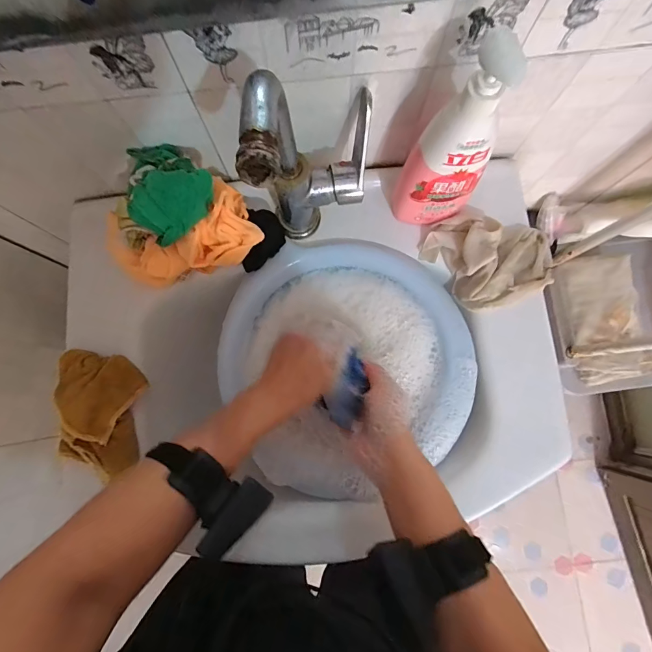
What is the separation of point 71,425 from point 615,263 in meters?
0.874

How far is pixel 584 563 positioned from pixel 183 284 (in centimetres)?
142.0

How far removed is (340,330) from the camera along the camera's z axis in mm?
409

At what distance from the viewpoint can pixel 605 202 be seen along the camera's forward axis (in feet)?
2.143

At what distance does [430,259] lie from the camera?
0.466 metres

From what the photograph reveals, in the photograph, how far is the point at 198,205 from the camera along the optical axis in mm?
371

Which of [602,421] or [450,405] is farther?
[602,421]

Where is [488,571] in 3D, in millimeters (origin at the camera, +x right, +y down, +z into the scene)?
(130, 198, 301)

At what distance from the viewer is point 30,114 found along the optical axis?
0.348 m

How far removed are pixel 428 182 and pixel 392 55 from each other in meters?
0.115

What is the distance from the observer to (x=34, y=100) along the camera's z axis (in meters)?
0.332

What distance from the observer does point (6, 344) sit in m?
0.525

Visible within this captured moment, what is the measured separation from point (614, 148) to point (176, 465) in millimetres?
655

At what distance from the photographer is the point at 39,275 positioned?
564 millimetres

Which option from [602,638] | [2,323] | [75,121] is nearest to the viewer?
[75,121]

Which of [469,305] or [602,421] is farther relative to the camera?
[602,421]

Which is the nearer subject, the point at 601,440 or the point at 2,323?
the point at 2,323

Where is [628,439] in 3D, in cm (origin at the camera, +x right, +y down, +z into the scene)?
(93.1, 35.0, 114.8)

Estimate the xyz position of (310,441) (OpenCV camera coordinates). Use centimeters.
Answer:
(-1.9, 13.8, 44.5)

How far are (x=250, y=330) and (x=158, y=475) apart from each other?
0.209 m

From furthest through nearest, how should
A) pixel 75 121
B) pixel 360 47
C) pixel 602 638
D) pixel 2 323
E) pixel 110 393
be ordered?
pixel 602 638, pixel 2 323, pixel 110 393, pixel 75 121, pixel 360 47

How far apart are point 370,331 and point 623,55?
0.363 metres

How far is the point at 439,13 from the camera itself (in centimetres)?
29.4
